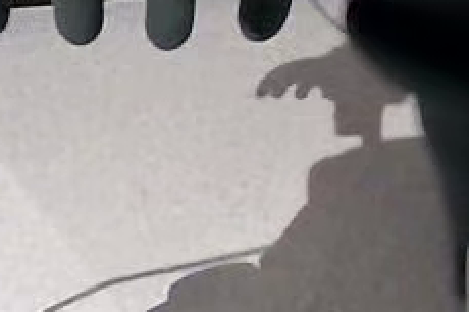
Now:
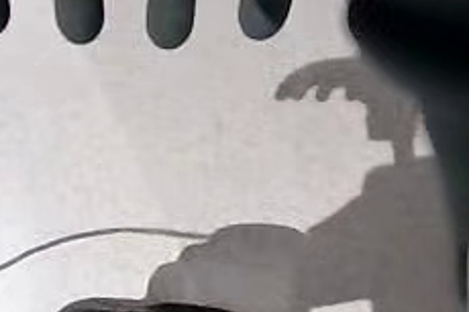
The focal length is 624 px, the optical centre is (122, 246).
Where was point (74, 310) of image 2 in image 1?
out of view
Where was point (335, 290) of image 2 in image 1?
out of view
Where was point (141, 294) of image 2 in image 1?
out of view
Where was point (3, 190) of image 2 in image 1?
out of view
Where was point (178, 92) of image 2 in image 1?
[94, 170]
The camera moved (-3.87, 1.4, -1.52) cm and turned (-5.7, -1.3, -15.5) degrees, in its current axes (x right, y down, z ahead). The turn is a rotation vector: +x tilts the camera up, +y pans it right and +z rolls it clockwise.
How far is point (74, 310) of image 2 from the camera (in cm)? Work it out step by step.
Match in image 1: out of view, so can't triangulate
Depth ≈ 55.8 cm
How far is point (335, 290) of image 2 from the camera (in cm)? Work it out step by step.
Match in image 1: out of view, so can't triangulate
Depth ≈ 60.3 cm
